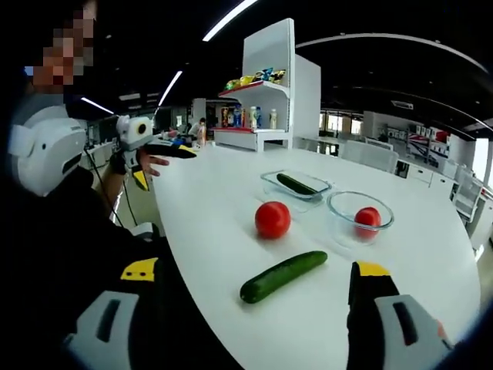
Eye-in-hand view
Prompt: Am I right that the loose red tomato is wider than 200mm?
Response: no

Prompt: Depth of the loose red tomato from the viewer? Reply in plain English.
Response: I'd say 297mm.

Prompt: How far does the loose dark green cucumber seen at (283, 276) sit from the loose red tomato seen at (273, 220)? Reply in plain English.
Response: Looks like 116mm.

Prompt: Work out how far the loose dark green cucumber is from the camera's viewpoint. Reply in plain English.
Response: Around 198mm.

